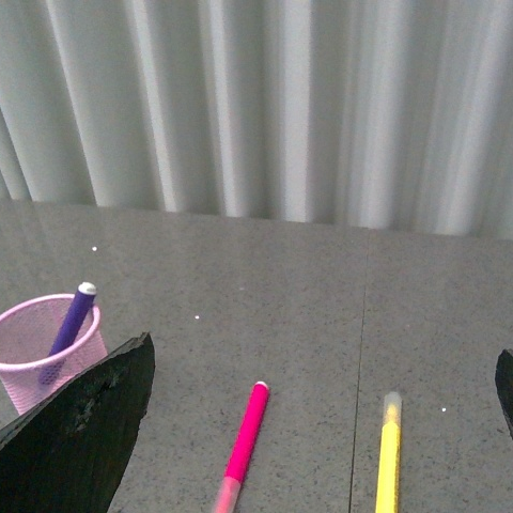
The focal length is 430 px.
Suppose the picture is shown in a mirror. Does the cup then appear on the right?
Yes
If the gripper visits the cup and then comes home, is the homeward part of the trip rightward as seen from the wrist camera?
Yes
